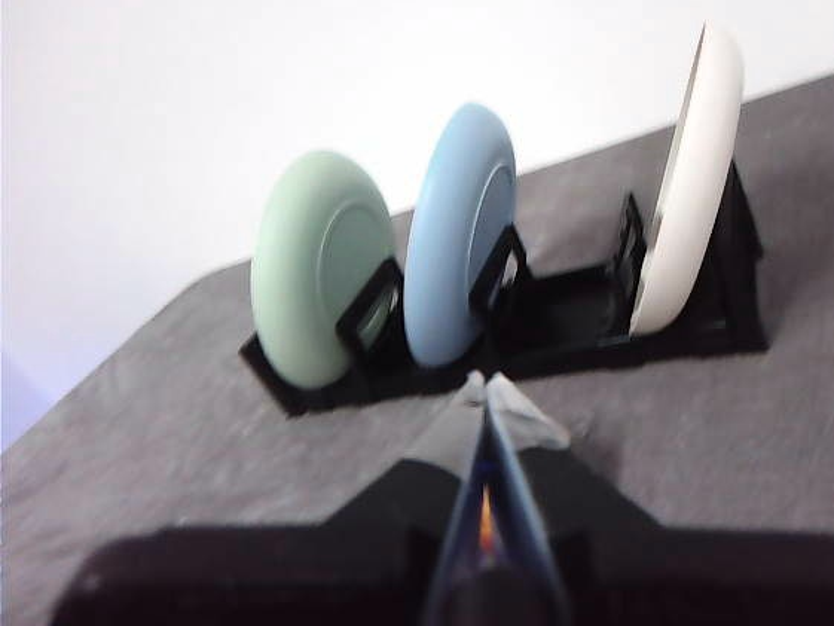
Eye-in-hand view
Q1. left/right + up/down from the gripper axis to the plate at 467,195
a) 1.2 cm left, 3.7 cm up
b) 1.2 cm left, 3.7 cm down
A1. b

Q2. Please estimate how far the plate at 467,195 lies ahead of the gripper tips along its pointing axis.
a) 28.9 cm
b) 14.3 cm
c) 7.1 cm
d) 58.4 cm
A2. a

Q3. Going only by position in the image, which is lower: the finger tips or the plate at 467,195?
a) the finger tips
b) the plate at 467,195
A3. a

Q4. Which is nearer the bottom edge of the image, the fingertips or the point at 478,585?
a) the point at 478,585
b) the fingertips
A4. a

